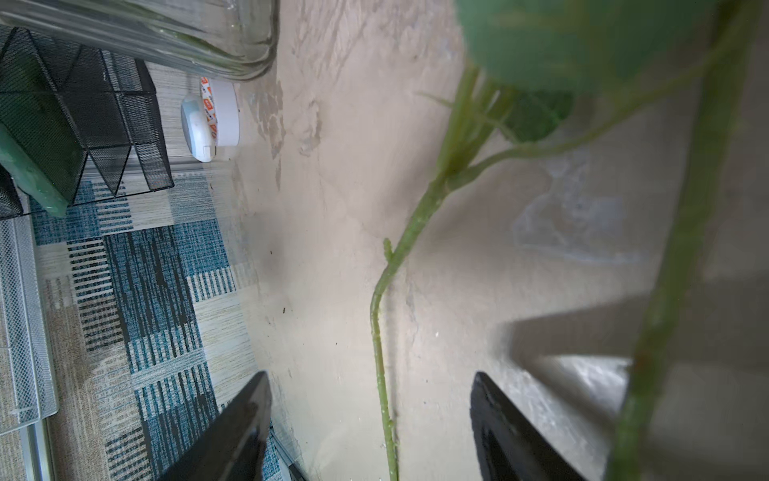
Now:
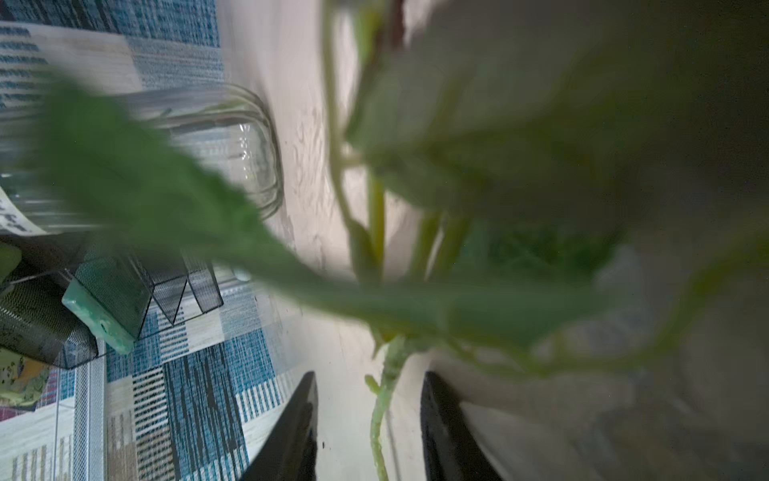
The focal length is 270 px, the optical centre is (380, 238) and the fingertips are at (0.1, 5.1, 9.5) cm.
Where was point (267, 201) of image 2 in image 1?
[255, 58]
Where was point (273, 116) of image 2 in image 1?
out of view
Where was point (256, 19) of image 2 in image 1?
out of view
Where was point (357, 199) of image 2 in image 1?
[375, 56]
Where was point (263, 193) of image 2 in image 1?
[252, 46]
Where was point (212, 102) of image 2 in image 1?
out of view
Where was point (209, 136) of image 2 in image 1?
out of view
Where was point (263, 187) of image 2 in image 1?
[252, 39]
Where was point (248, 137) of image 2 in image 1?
out of view
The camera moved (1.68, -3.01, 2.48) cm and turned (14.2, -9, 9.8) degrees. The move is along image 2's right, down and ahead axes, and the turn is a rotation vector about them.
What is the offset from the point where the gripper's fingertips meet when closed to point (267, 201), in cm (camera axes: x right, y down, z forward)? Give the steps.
In image 1: (255, 58)
Lens distortion: small, but non-square pixels can throw off triangulation
Estimated depth ≈ 22.2 cm
Right of the camera ≈ -9.3 cm
Down from the camera ≈ -2.8 cm
From the fingertips = (right, down, depth) − fingertips = (-9.3, -2.8, 22.2) − (0.1, 5.1, 9.5) = (-9.4, -7.9, 12.7) cm
Between the fingers? no
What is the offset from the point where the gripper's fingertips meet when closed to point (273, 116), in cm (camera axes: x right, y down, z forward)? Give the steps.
In image 1: out of view, so can't triangulate
Estimated depth ≈ 20.3 cm
Right of the camera ≈ -8.0 cm
Down from the camera ≈ -8.5 cm
From the fingertips = (right, down, depth) − fingertips = (-8.0, -8.5, 20.3) − (0.1, 5.1, 9.5) = (-8.1, -13.6, 10.8) cm
Between the fingers? no
